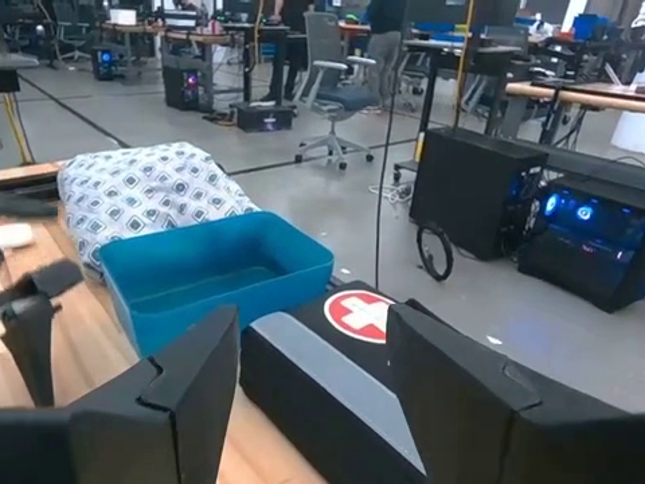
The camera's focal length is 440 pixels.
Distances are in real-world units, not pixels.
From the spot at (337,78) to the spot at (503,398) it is 3.519 m.
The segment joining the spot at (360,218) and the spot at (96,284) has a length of 2.355 m.
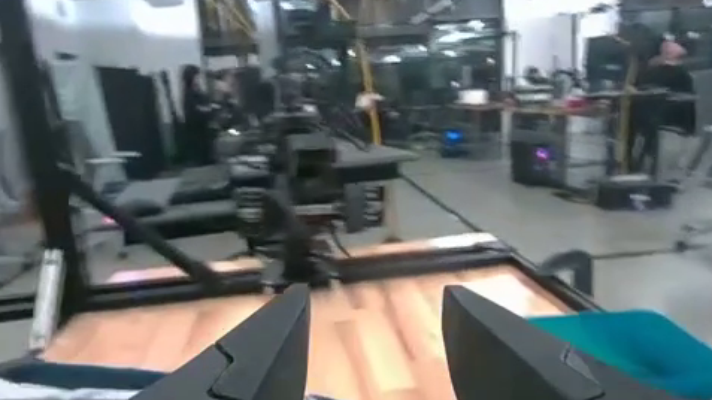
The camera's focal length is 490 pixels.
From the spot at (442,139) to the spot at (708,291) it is 3.495 m.
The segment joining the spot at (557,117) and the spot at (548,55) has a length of 0.898 m.
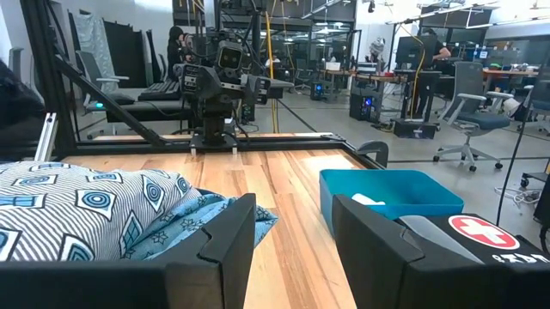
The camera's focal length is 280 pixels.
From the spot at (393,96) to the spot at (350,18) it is 1.773 m.
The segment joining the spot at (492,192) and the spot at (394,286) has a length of 3.137 m.
